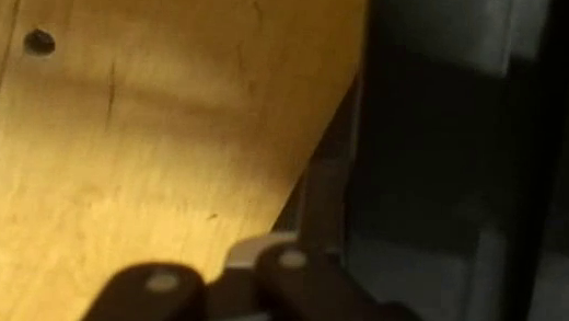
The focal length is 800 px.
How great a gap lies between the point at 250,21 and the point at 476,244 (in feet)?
0.469

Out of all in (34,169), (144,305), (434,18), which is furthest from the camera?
(34,169)

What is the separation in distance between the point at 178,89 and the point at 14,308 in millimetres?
100

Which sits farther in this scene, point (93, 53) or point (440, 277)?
point (93, 53)

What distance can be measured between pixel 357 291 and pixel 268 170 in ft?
0.600

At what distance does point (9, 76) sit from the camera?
26.7cm

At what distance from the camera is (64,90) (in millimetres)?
271

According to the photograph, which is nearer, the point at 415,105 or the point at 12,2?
the point at 415,105

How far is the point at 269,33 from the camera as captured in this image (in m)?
0.272

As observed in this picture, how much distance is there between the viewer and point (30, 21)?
0.260 metres

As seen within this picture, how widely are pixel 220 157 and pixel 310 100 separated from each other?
38mm

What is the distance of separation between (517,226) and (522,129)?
1.9cm

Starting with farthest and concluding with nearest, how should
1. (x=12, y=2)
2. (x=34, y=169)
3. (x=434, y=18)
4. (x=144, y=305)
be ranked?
(x=34, y=169), (x=12, y=2), (x=434, y=18), (x=144, y=305)

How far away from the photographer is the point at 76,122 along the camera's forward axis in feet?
0.906

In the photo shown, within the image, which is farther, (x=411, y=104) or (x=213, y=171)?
(x=213, y=171)

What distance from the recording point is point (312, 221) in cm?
13.6

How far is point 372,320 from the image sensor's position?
0.329 feet

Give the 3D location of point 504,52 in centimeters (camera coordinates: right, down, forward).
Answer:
(3.8, -1.9, 13.5)

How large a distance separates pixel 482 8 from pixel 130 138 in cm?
17.3

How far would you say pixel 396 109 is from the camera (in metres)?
0.140

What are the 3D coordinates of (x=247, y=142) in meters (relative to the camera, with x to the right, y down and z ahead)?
(-0.013, -0.006, 0.287)

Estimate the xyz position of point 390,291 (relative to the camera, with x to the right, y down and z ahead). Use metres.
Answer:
(0.020, 0.025, 0.154)

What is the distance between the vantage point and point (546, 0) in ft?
0.443
